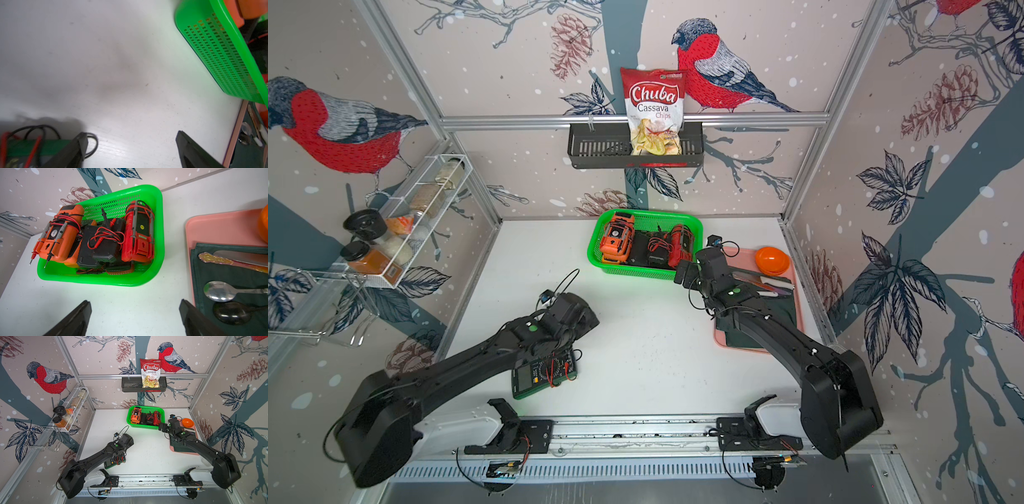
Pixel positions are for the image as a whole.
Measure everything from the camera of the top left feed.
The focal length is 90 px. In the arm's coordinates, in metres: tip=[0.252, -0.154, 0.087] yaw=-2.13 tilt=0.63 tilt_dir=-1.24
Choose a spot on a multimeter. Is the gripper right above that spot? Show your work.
Multimeter: pixel (21, 151)
Going straight down, the gripper lands at: (114, 113)
Offset right in the picture ≈ -0.107 m
Offset up in the picture ≈ -0.018 m
Picture right, in the arm's axes = (cos(yaw), sin(yaw)) = (cos(-2.13), sin(-2.13)) = (-0.531, -0.848)
Picture up, in the arm's axes = (-sin(yaw), cos(yaw)) = (0.848, -0.531)
Move = offset right × picture right + offset up × picture up = -0.107 × (-0.531, -0.848) + (-0.018) × (0.848, -0.531) = (0.042, 0.100) m
Goal = tip + move = (0.252, -0.154) + (0.042, 0.100) = (0.294, -0.054) m
Length of the move = √(0.042² + 0.100²) = 0.108 m
Lined up (within 0.02 m)? 0.108 ≥ 0.02, so no
